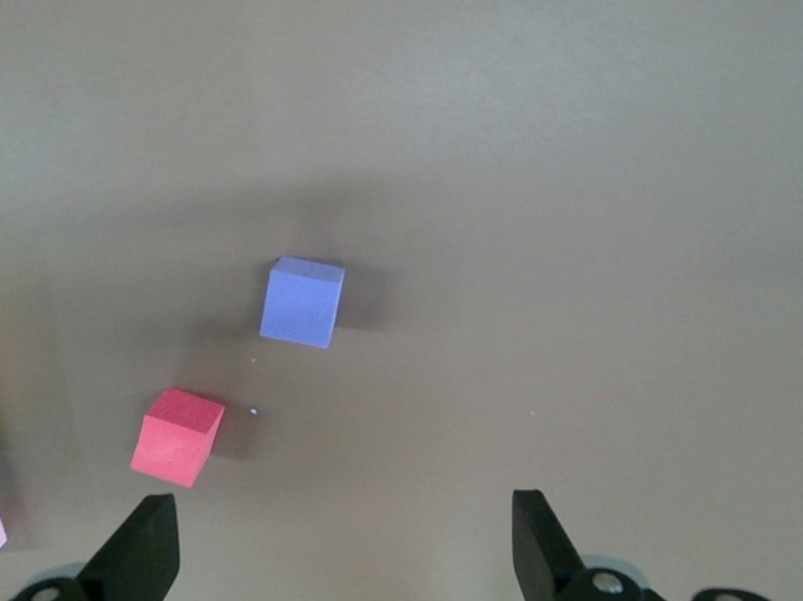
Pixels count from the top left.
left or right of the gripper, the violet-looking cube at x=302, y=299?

Left.

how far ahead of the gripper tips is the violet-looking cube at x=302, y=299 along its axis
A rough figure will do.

33 cm.

